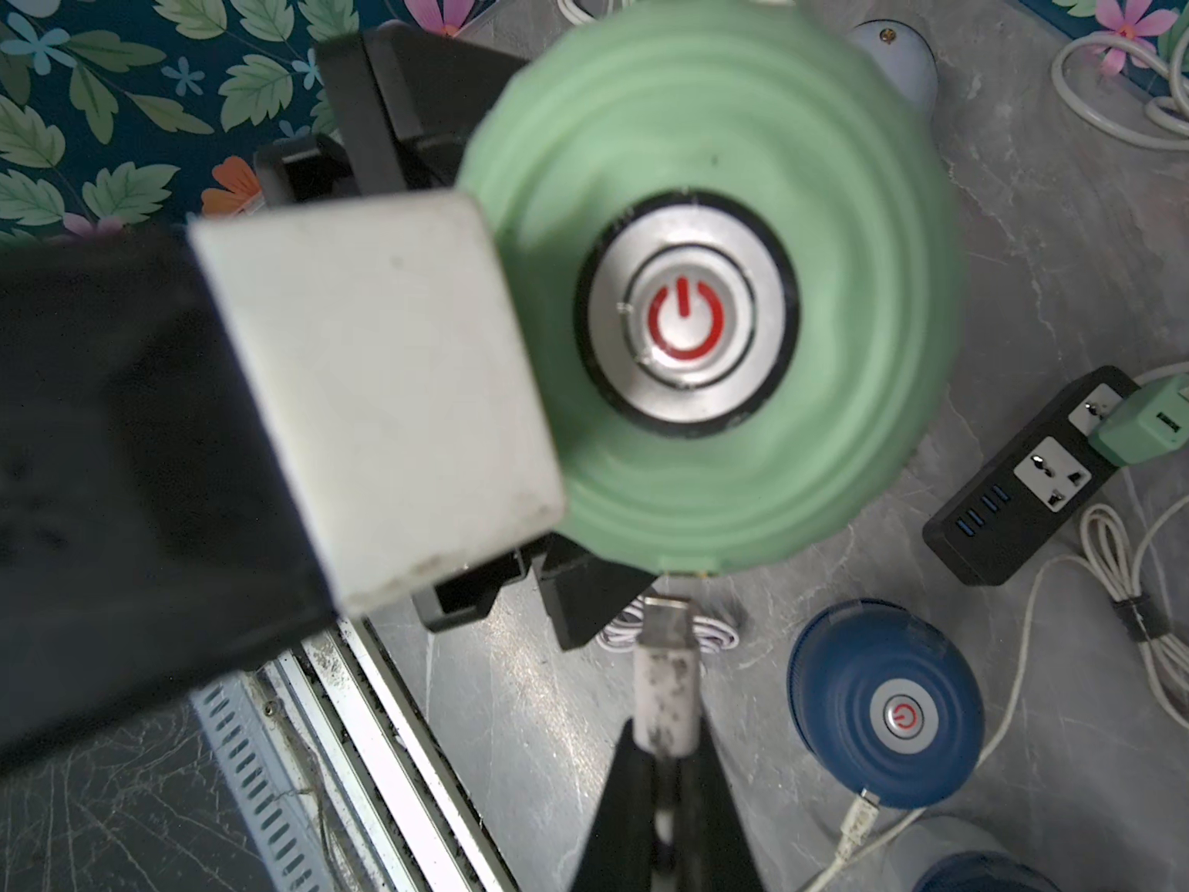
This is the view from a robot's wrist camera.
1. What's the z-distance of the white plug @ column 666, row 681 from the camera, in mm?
80 mm, roughly.
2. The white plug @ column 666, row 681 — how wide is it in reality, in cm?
About 1 cm.
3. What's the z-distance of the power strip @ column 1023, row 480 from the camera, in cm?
I'd estimate 33 cm.
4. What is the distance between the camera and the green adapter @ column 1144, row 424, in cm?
Close to 29 cm.
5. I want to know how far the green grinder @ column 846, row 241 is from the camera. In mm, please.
67 mm or so.
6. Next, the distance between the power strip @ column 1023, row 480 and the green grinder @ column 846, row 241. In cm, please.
They're about 34 cm apart.
